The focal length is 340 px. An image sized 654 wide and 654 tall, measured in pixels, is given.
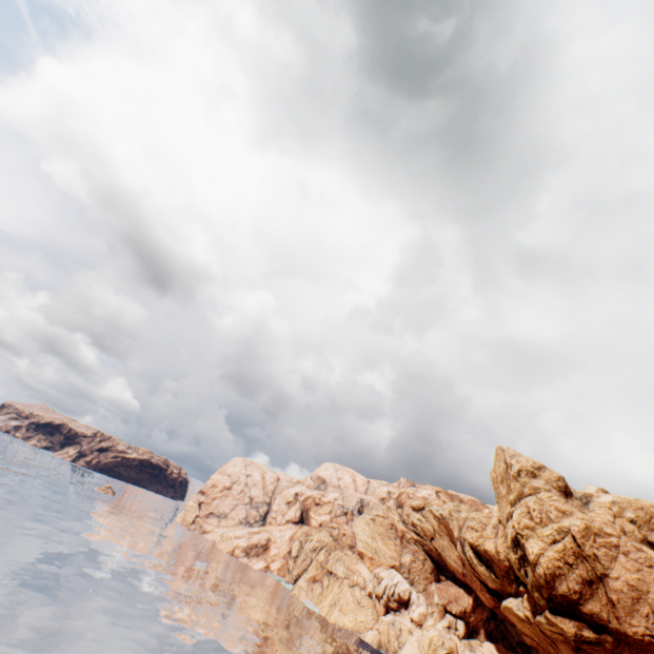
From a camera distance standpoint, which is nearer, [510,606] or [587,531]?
[587,531]

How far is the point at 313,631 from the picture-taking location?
67391 mm

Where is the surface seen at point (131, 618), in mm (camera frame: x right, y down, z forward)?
(-25623, 38134, 44506)

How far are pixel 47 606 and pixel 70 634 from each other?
19.6ft

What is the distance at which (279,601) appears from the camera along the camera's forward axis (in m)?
76.8

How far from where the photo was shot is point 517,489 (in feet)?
202

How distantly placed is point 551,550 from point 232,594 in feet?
195

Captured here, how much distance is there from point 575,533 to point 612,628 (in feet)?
34.0

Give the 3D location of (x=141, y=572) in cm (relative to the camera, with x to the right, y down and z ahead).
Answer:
(-3322, 4394, 6088)

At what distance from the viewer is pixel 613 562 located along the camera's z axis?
45.8 m

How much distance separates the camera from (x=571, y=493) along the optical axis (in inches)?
2396

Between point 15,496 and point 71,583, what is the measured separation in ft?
135

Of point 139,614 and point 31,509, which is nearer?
point 139,614

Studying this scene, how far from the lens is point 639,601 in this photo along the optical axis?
42837mm

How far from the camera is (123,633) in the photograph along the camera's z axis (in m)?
40.6

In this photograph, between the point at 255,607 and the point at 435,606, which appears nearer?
the point at 255,607

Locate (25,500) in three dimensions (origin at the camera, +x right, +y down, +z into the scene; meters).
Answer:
(-64.90, 37.39, 72.97)

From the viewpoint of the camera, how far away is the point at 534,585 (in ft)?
166

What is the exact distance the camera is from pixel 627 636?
4270 cm

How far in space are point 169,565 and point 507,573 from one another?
6805cm

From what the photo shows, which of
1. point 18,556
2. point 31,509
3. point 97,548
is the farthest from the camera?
point 31,509

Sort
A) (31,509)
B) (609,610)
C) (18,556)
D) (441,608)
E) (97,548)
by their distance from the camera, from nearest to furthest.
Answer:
1. (609,610)
2. (18,556)
3. (97,548)
4. (31,509)
5. (441,608)

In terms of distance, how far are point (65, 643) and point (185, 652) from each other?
46.6 feet
